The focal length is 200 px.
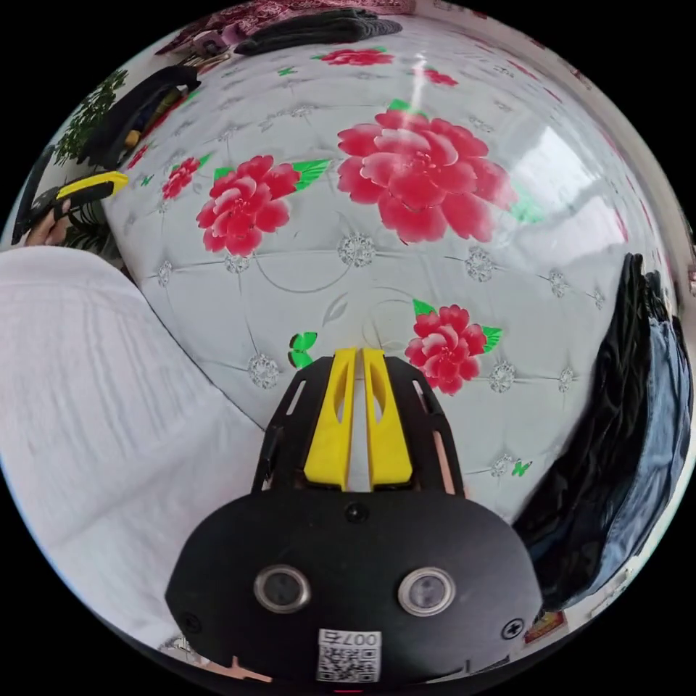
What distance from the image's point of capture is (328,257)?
0.19 metres

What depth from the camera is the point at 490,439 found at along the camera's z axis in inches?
8.64

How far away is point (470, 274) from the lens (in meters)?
0.19

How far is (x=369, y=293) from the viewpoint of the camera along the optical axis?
195mm

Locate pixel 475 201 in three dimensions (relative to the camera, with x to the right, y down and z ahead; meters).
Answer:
(0.149, -0.176, 0.164)

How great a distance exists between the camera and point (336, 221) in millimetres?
182

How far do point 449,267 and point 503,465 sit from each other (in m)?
0.29

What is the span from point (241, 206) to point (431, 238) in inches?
8.61

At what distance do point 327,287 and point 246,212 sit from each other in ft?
0.45

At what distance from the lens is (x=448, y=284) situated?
189mm

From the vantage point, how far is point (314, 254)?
7.49 inches

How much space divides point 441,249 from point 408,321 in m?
0.09

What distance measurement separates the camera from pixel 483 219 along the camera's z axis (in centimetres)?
16.8

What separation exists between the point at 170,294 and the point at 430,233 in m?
0.33

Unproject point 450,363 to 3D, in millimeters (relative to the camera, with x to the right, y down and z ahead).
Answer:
(118, 7, 210)

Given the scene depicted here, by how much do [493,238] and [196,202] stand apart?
0.38 meters

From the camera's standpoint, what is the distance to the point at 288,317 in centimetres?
20.4

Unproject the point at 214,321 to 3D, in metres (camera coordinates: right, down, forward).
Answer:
(-0.153, -0.042, 0.211)
